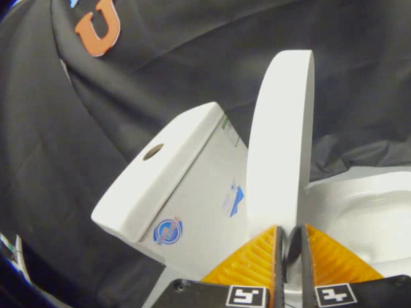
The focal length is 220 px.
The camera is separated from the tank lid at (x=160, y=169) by 0.305 m.
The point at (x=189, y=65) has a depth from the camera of 0.858 m.
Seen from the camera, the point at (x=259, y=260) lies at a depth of 0.099 m.
